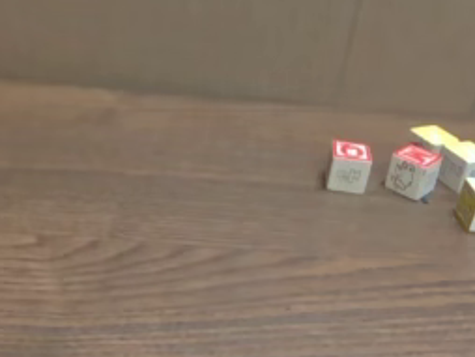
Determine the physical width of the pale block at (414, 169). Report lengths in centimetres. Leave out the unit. 3.5
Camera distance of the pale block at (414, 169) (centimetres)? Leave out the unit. 47.0
